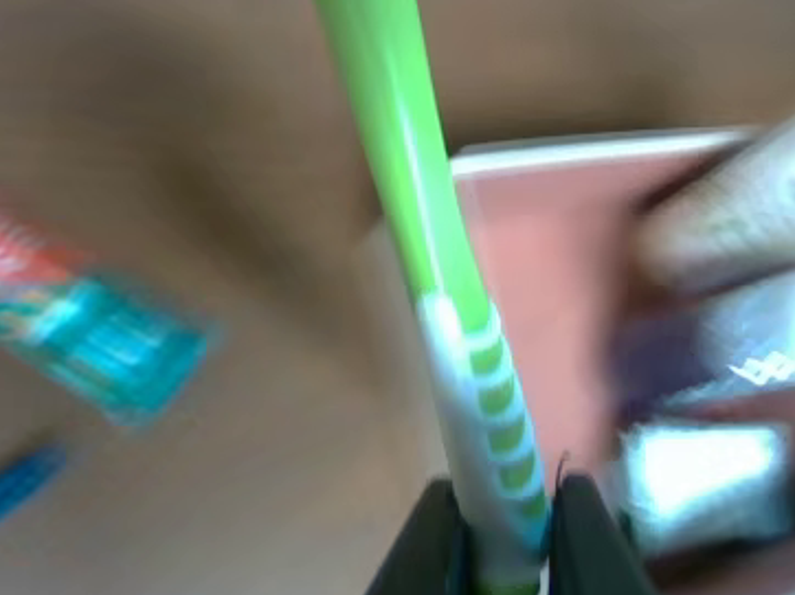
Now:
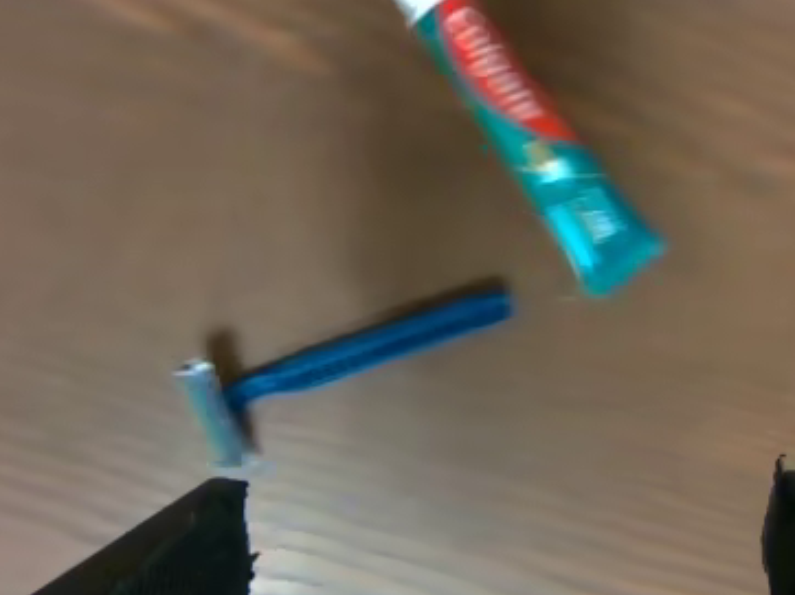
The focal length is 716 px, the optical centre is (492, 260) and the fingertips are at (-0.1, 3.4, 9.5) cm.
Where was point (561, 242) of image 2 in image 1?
[76, 391]
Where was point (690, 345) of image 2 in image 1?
[269, 423]
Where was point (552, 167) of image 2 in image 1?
[44, 321]
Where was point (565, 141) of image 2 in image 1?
[65, 276]
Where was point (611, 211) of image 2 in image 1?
[136, 334]
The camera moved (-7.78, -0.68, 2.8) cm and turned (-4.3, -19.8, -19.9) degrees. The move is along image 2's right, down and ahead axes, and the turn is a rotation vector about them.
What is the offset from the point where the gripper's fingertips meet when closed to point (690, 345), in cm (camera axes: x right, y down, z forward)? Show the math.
Match in image 1: (269, 423)
Lens distortion: small
Corrected for the turn = (269, 423) rotated by (4.3, 19.8, 19.9) degrees = (490, 322)
Parallax in x = 490 − 690 = -200 px
Pixels from centre = 490 − 492 = -2 px
Depth = (focal length × move right − pixels from centre × move ahead) ÷ parallax = (716 × (-7.78) − (-2) × 2.8) ÷ (-200) = (-5570.48 − (-5.6)) ÷ (-200) = -5564.88 ÷ (-200) = 27.8 cm
Right of the camera = (x − centre x) × depth ÷ focal length = (690 − 492) × 27.8 ÷ 716 = 7.7 cm
Down from the camera = (y − centre y) × depth ÷ focal length = (345 − 260) × 27.8 ÷ 716 = 3.3 cm
Offset = (right, down, depth) − fingertips = (7.7, 3.3, 27.8) − (-0.1, 3.4, 9.5) = (7.8, -0.1, 18.3) cm
Between the fingers? no
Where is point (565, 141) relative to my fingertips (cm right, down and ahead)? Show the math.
Match in image 1: (65, 276)
Lens distortion: small
Corrected for the turn = (65, 276) rotated by (4.3, 19.8, 19.9) degrees = (372, 134)
Parallax in x = 372 − 565 = -193 px
Pixels from centre = 372 − 492 = -120 px
Depth = (focal length × move right − pixels from centre × move ahead) ÷ parallax = (716 × (-7.78) − (-120) × 2.8) ÷ (-193) = (-5570.48 − (-336)) ÷ (-193) = -5234.48 ÷ (-193) = 27.1 cm
Right of the camera = (x − centre x) × depth ÷ focal length = (565 − 492) × 27.1 ÷ 716 = 2.8 cm
Down from the camera = (y − centre y) × depth ÷ focal length = (141 − 260) × 27.1 ÷ 716 = -4.5 cm
Offset = (right, down, depth) − fingertips = (2.8, -4.5, 27.1) − (-0.1, 3.4, 9.5) = (2.9, -7.9, 17.6) cm
Between the fingers? no
